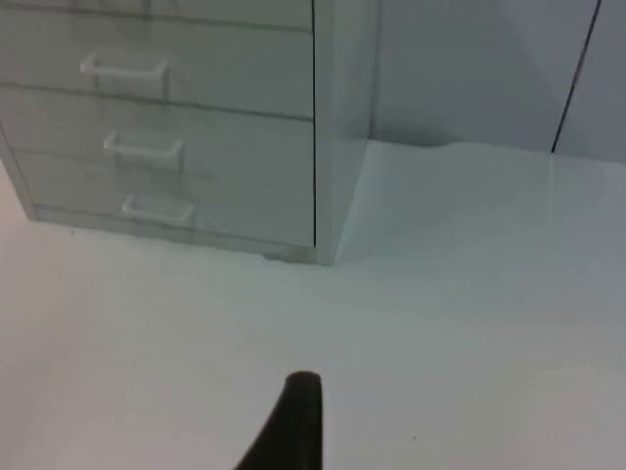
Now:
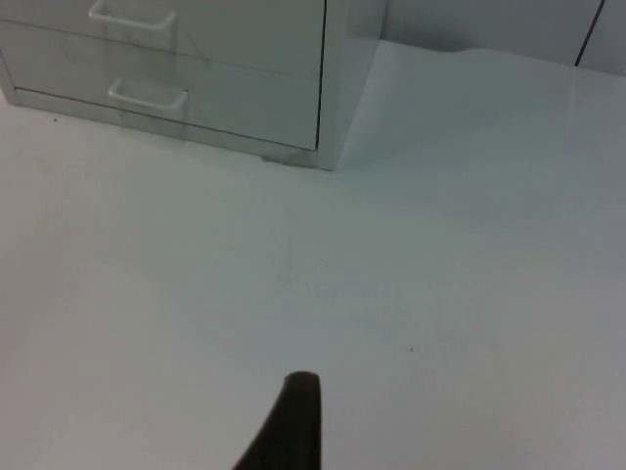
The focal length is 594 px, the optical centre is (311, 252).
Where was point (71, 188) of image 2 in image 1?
[89, 297]
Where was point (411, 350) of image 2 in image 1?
[414, 438]
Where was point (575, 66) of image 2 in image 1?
[551, 152]
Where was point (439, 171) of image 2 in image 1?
[430, 260]
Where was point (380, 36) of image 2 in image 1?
[368, 136]
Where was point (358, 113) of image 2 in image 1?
[351, 208]
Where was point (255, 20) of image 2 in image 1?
[253, 141]
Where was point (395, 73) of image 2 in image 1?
[384, 169]
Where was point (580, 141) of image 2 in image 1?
[560, 224]
